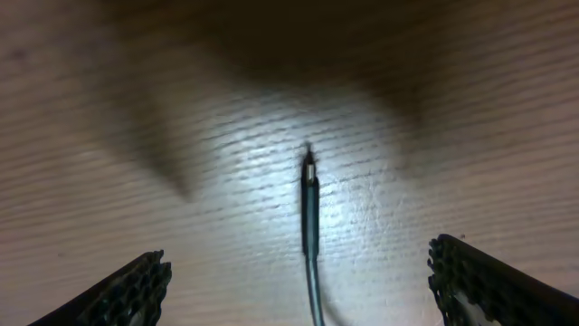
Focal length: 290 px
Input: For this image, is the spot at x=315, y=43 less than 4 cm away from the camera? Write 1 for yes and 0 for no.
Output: 0
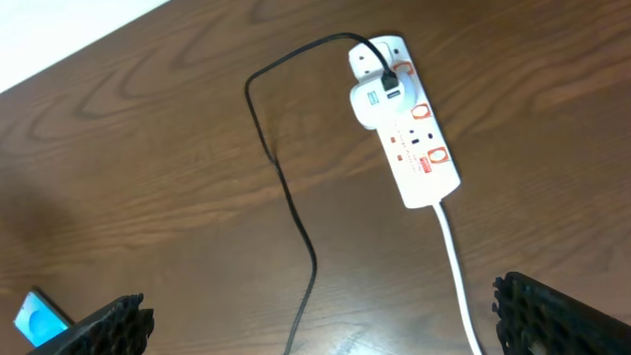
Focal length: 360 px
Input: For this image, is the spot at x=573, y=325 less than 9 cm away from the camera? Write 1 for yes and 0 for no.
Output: 1
